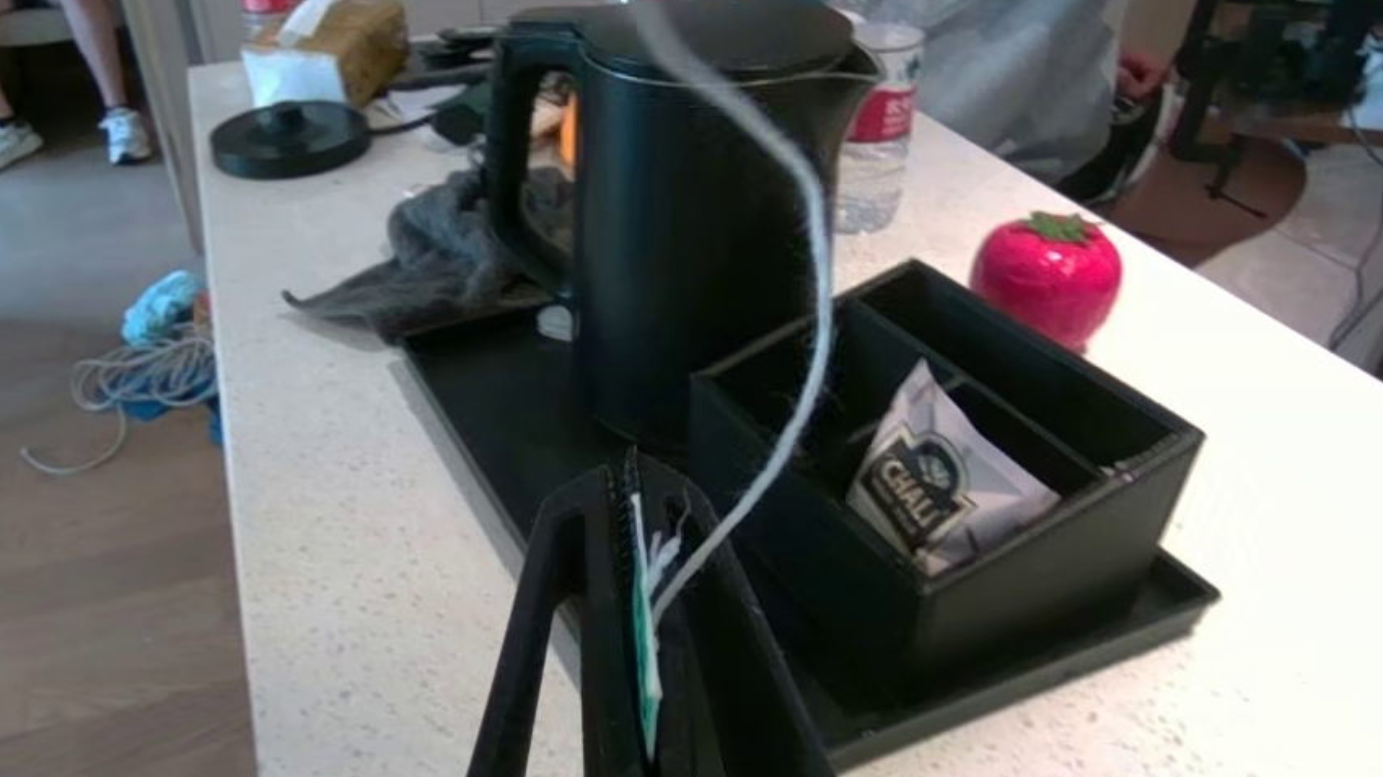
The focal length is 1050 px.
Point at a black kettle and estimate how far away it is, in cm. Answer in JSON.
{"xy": [696, 194], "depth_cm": 45.2}
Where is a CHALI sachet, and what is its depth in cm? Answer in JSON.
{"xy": [932, 479], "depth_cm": 39.2}
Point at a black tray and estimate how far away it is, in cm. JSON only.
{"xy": [1136, 618], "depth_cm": 41.8}
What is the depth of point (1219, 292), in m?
0.623
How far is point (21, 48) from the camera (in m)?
3.454
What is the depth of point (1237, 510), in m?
0.476
